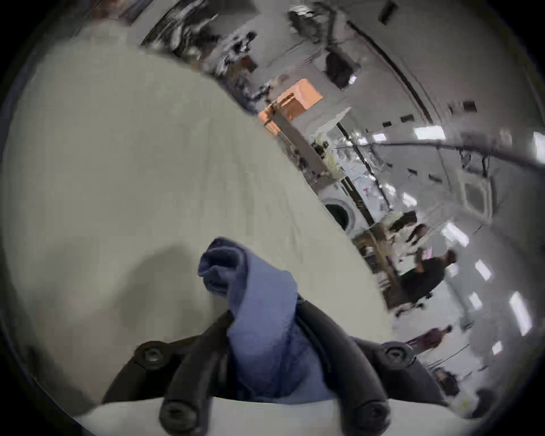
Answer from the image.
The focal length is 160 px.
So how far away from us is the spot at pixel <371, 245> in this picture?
The camera is 146.7cm from the spot at pixel <371, 245>.
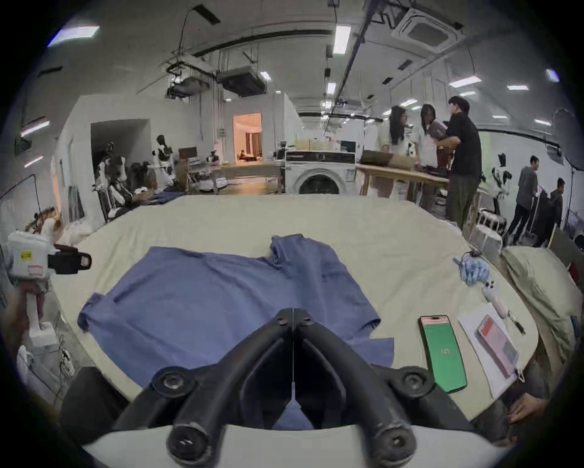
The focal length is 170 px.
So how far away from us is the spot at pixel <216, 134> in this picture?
The camera is 507.9cm from the spot at pixel <216, 134>.
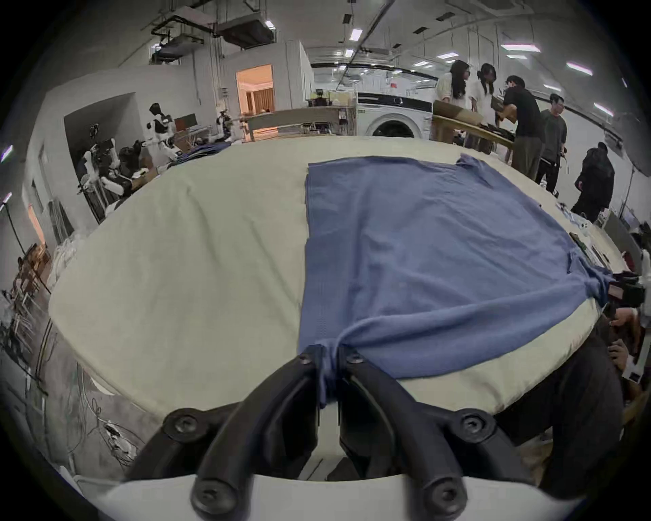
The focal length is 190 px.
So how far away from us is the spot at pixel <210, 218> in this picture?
The camera is 26.9cm from the spot at pixel <210, 218>.
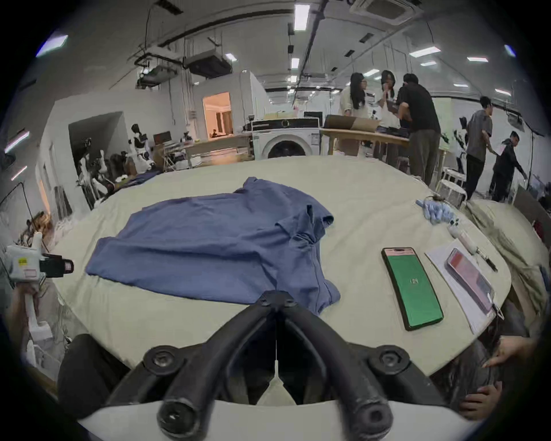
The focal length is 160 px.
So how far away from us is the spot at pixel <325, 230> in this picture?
The camera is 32.9cm from the spot at pixel <325, 230>.
